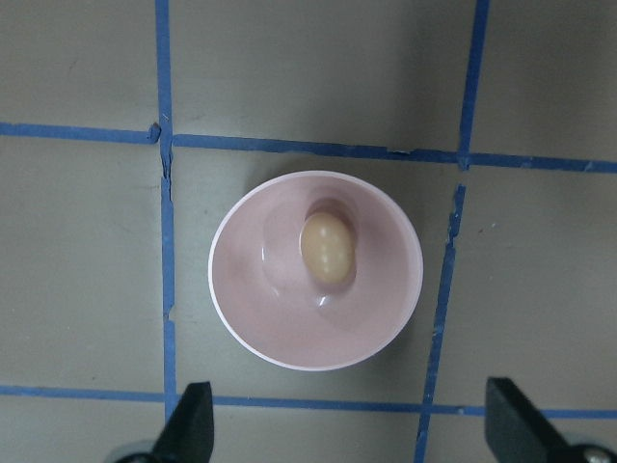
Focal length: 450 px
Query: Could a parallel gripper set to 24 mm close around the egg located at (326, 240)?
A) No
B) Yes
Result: A
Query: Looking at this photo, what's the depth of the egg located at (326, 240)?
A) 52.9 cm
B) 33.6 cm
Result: B
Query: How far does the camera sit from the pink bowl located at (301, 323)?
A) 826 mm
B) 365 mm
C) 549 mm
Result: B
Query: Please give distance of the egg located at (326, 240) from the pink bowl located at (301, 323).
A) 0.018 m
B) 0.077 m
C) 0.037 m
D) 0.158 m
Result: B
